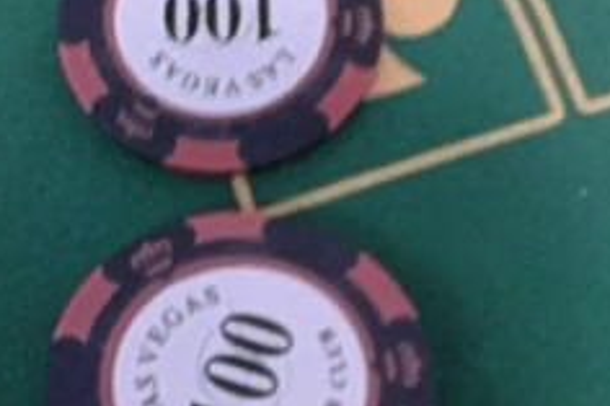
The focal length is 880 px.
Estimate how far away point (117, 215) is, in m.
0.10
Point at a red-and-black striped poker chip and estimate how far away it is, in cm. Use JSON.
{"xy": [220, 21], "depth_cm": 10.2}
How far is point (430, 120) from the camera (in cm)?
10.6
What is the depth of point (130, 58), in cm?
10.0
